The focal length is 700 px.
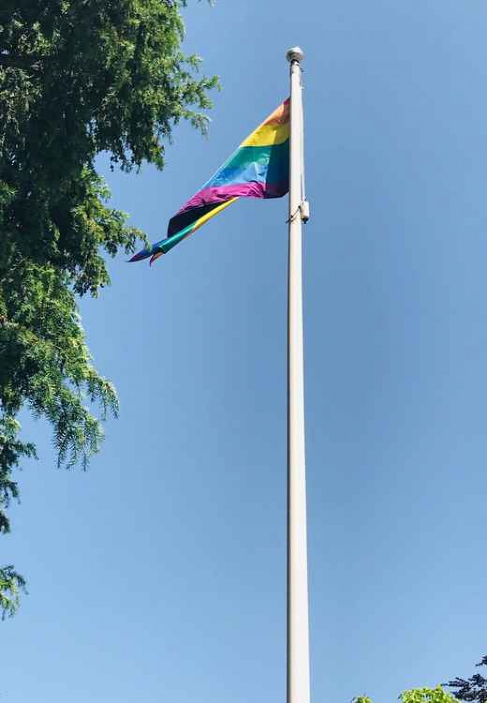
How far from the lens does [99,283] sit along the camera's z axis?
11.6m

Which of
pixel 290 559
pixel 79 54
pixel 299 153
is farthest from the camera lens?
pixel 79 54

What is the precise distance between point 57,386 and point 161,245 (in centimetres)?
270

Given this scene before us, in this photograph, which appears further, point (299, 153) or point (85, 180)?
point (85, 180)

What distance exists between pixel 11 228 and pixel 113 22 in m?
3.10

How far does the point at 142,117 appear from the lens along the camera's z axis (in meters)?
10.8

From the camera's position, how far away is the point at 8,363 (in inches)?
362

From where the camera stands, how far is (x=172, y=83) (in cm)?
1120

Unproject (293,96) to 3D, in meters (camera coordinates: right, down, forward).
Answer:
(0.58, -2.94, 8.05)

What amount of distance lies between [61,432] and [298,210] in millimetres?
5021

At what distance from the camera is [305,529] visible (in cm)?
544

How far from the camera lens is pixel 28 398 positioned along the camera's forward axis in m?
10.1

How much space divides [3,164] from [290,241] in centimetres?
440

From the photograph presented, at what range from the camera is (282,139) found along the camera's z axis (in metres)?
8.66

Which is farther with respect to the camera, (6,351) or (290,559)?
(6,351)

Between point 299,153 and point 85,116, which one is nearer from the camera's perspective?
point 299,153

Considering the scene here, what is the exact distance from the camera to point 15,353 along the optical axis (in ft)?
29.6

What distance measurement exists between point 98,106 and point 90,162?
49.7 inches

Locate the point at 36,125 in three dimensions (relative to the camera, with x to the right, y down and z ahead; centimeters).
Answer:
(-291, -318, 980)

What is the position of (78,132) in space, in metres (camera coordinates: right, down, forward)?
(-2.31, -3.06, 9.77)

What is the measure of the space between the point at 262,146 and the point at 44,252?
356 cm

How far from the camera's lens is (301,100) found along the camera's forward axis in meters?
8.20

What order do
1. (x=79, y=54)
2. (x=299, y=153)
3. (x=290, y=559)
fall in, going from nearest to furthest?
(x=290, y=559), (x=299, y=153), (x=79, y=54)
